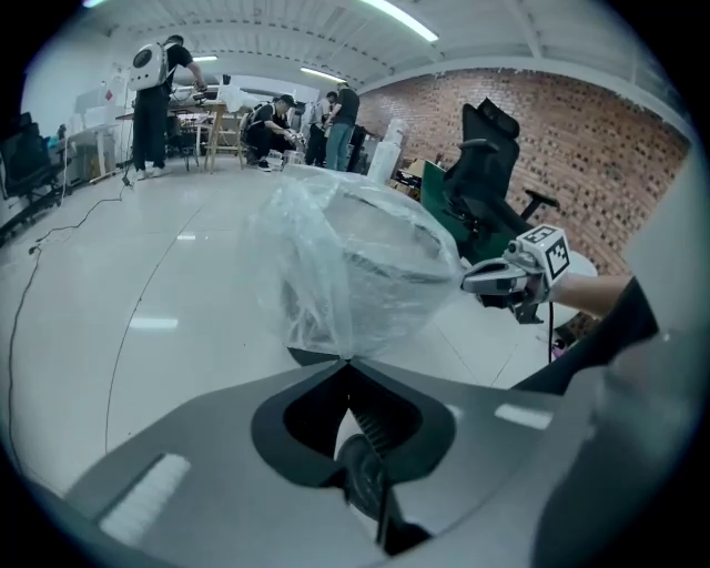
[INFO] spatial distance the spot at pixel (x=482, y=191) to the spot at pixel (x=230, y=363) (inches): 38.7
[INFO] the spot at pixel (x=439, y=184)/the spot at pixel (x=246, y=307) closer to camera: spot at pixel (x=246, y=307)
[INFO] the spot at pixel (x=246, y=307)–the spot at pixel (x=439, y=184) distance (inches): 69.5
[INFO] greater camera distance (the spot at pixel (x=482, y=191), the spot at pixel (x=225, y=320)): spot at pixel (x=482, y=191)
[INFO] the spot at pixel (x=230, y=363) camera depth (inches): 9.7
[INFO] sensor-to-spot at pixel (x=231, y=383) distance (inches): 8.7
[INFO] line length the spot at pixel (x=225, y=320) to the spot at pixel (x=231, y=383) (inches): 5.3
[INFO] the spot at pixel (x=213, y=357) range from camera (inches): 9.4
